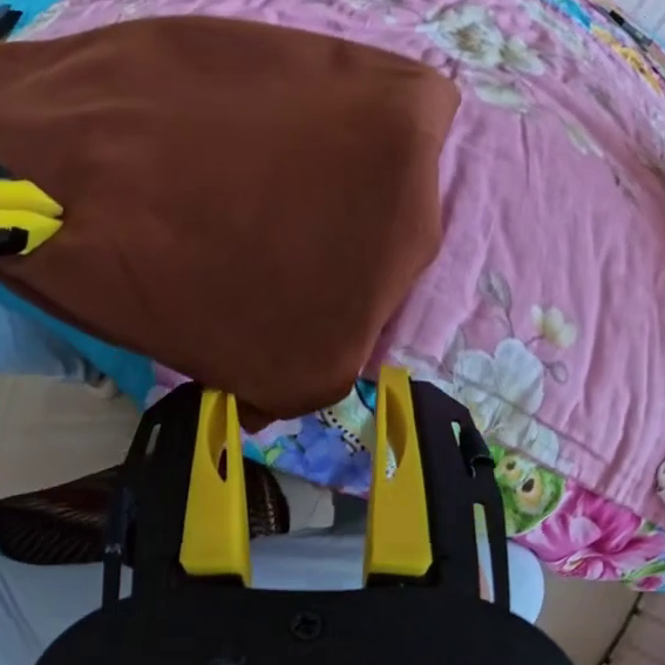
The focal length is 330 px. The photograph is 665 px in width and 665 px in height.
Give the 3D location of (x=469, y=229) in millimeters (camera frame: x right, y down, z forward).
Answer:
(112, -85, 250)

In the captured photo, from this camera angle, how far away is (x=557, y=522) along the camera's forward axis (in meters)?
0.23

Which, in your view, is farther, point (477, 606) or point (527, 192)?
point (527, 192)

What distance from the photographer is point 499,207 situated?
0.852ft

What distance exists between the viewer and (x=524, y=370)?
0.767 ft

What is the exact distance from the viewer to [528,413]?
23.2cm

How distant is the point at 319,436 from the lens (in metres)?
0.26

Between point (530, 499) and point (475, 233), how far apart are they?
0.23 meters

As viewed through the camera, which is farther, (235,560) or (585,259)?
(585,259)

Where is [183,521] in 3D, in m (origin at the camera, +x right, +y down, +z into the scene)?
(-0.033, 0.042, 0.060)

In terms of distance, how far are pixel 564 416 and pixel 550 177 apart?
0.755 feet

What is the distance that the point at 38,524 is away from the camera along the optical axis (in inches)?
9.12

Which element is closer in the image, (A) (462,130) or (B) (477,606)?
(B) (477,606)

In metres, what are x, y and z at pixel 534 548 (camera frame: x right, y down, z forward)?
(0.196, 0.196, 0.233)

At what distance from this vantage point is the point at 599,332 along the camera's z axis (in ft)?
0.80

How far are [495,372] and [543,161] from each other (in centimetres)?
23.2

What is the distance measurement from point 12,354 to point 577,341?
0.91 meters

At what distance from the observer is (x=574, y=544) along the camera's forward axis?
23.2 centimetres

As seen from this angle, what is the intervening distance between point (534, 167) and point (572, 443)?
263 millimetres

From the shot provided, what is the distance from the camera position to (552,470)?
234mm

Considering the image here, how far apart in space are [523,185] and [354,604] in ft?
1.12
